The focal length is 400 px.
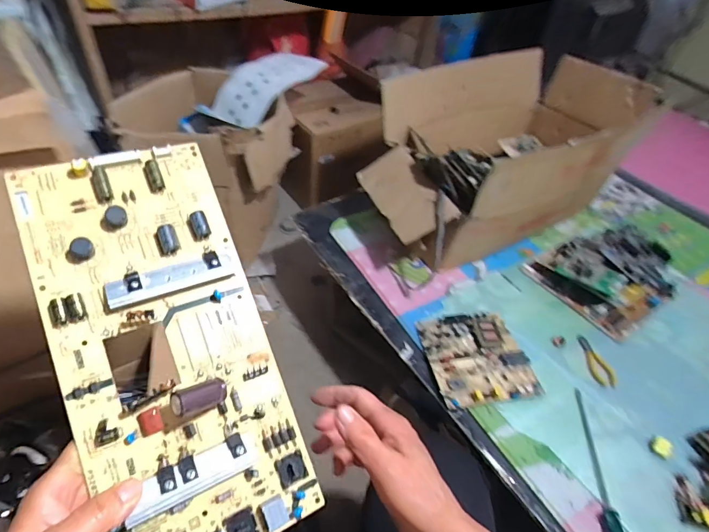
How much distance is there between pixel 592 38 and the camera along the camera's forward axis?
4.885 feet

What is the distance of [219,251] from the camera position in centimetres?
32.3

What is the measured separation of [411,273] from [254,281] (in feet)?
1.74

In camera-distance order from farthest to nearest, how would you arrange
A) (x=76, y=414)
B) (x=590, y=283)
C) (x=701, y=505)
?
1. (x=590, y=283)
2. (x=701, y=505)
3. (x=76, y=414)

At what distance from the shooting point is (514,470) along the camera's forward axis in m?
0.65

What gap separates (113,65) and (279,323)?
3.513 ft

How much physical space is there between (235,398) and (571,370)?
0.69 m

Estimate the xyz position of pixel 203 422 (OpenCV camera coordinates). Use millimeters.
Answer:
(-112, 116, 284)

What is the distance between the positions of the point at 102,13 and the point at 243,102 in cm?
39.7

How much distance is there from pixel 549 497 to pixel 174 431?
0.59 meters

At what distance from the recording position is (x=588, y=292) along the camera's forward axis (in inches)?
33.62

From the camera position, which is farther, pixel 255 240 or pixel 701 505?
pixel 255 240

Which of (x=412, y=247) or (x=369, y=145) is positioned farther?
(x=369, y=145)

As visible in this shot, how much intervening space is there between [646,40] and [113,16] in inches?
83.19

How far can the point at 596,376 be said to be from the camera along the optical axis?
2.545 ft

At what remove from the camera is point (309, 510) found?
0.30 meters

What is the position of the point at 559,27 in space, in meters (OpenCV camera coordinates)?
(0.645, -0.757, 1.326)

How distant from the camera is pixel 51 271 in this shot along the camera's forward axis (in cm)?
27.0

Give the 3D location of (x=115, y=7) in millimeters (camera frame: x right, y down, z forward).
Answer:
(-609, -657, 961)

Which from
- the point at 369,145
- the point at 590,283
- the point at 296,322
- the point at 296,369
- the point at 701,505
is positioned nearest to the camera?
the point at 701,505

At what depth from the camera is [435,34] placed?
1.64 metres

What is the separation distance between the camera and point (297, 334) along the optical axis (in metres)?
1.08

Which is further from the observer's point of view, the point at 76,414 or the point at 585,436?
the point at 585,436
